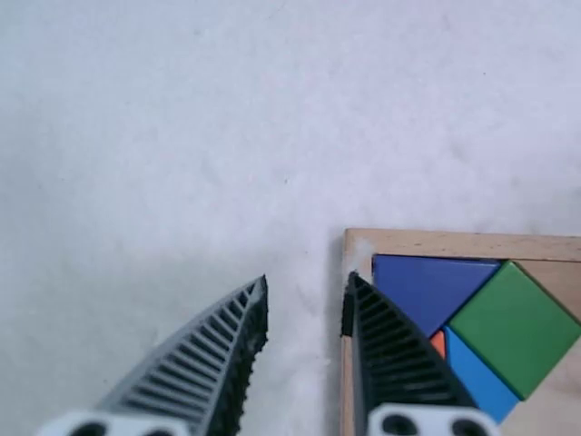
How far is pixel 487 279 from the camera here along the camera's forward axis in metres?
0.14

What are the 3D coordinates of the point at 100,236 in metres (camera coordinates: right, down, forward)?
(-0.066, 0.009, 0.152)

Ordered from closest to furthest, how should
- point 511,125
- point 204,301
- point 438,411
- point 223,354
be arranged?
1. point 438,411
2. point 223,354
3. point 204,301
4. point 511,125

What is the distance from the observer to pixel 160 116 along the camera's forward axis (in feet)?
0.54

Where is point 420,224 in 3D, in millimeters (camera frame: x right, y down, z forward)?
(52, 4, 155)

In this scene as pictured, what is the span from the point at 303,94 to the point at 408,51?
0.05 m

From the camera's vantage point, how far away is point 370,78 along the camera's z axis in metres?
0.17

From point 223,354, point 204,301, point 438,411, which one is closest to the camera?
point 438,411

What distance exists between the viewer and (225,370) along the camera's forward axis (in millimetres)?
91

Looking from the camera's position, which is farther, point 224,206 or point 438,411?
point 224,206

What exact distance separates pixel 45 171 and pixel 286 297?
10.3 cm

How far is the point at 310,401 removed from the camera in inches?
5.43

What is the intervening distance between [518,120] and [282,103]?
95mm

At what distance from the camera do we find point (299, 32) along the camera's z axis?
0.18 meters

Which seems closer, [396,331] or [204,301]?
[396,331]

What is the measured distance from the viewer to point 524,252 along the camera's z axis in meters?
0.14

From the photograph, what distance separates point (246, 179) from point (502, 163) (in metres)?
0.10

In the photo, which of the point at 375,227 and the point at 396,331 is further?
the point at 375,227

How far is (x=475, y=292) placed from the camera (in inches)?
5.40

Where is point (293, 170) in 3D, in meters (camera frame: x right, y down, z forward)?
(0.005, -0.017, 0.160)

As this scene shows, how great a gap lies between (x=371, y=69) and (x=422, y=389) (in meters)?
0.13

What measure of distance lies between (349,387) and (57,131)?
144mm

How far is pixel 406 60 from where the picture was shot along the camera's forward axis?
0.574ft
